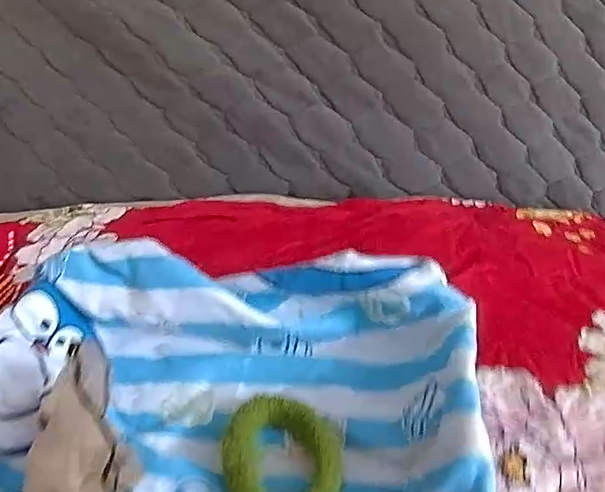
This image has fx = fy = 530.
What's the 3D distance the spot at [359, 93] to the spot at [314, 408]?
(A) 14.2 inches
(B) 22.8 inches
(A)
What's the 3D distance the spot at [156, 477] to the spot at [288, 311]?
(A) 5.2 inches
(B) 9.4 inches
(A)
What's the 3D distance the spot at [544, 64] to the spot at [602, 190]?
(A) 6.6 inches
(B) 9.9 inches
(A)
